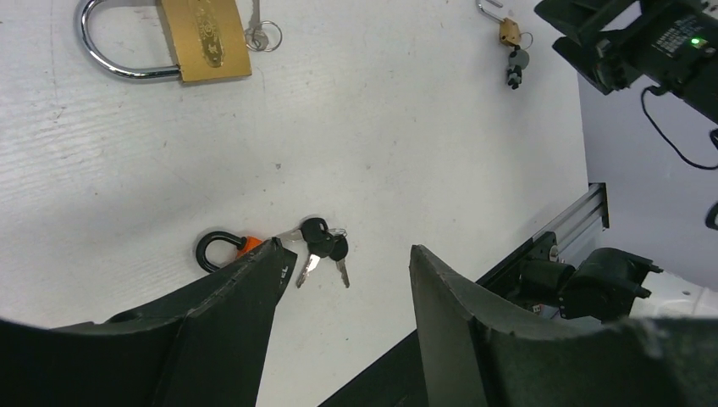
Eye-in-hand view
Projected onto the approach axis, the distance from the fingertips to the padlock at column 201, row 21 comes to 17.0 cm.
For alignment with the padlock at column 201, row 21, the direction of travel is left.
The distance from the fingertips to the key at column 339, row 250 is 19.2 cm.
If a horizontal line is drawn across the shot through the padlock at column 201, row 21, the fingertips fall below it.
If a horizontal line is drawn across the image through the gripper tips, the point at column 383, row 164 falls above it.
